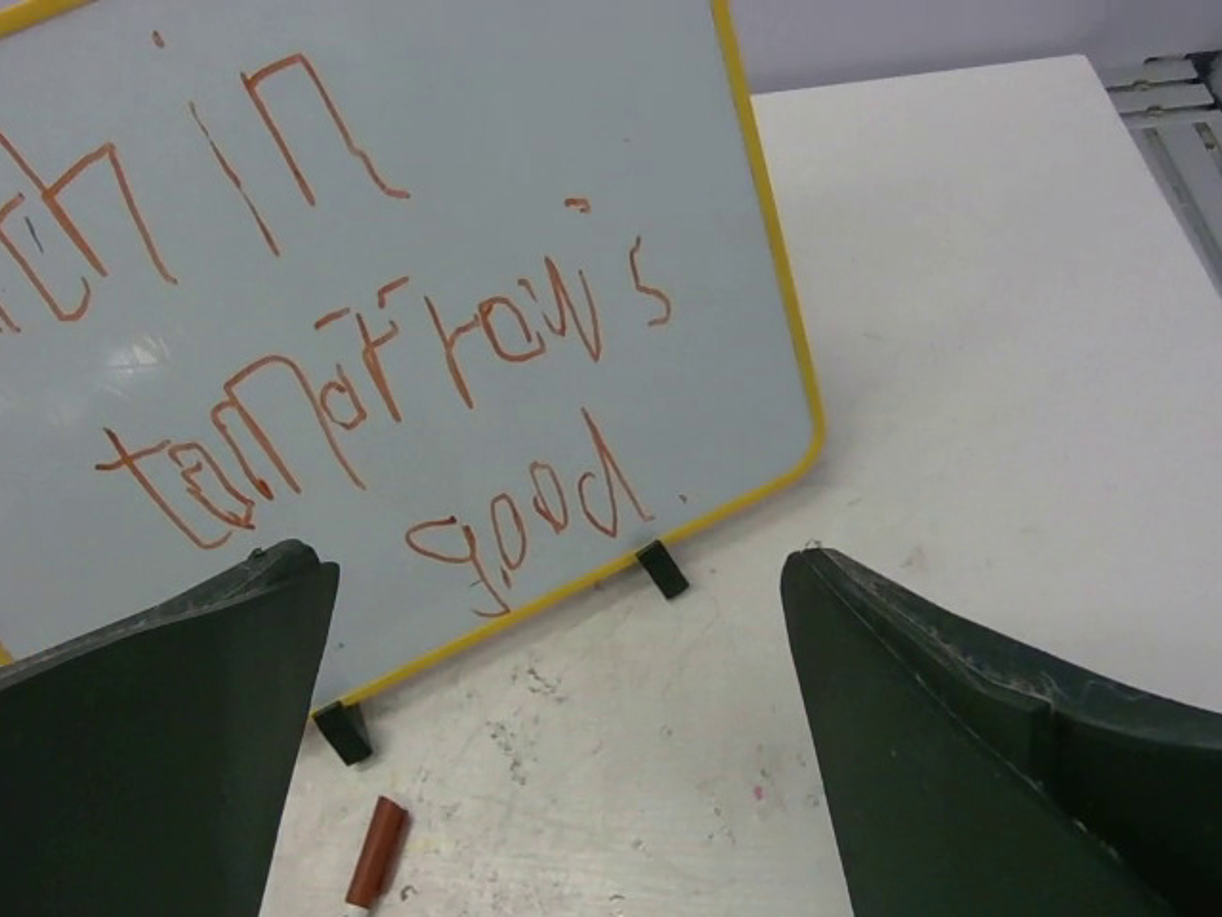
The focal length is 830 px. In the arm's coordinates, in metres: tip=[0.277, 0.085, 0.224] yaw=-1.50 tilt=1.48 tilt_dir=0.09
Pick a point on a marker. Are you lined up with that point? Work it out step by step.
Marker: pixel (388, 826)
Where the gripper would land if it went straight down: (665, 815)
Offset right in the image ~ -0.115 m
Offset up in the image ~ -0.002 m
Image right, in the arm's axes = (cos(yaw), sin(yaw)) = (cos(-1.50), sin(-1.50)) = (0.071, -0.997)
Image up, in the arm's axes = (-sin(yaw), cos(yaw)) = (0.997, 0.071)
Move = offset right * image right + offset up * image up = -0.115 * (0.071, -0.997) + (-0.002) * (0.997, 0.071) = (-0.010, 0.115) m
Goal = tip + move = (0.277, 0.085) + (-0.010, 0.115) = (0.267, 0.200) m
Distance to move = sqrt((-0.010)**2 + 0.115**2) = 0.115 m
Lined up (within 0.02 m)? 0.115 >= 0.02, so no
